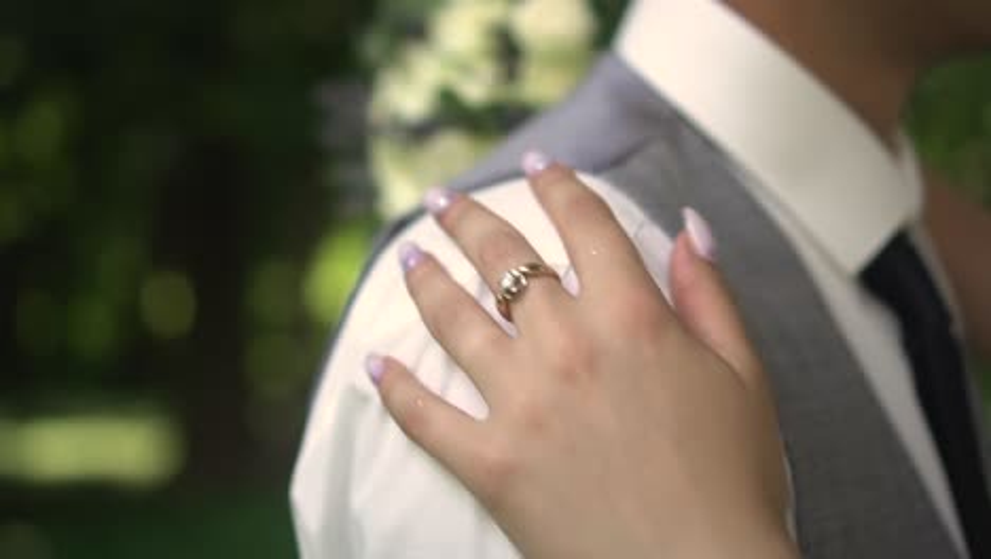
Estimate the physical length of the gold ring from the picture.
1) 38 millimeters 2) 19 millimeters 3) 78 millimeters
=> 2
